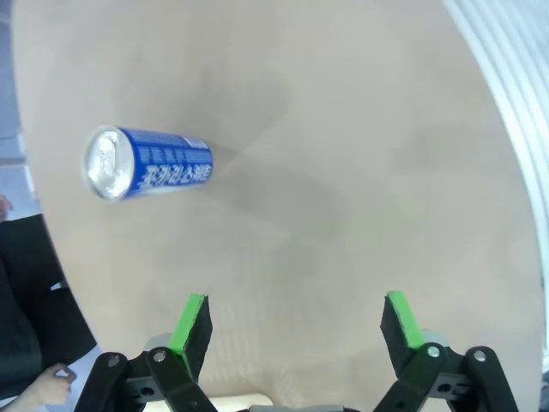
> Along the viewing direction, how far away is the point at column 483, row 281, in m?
It's about 0.266 m away.
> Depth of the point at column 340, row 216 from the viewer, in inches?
I'd say 11.4 in.
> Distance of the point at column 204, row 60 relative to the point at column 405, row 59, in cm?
20.4 cm
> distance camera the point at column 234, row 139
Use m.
About 0.302 m from the camera.
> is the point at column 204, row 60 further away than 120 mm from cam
yep
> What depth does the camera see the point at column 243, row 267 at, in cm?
Somewhere near 32.0 cm.
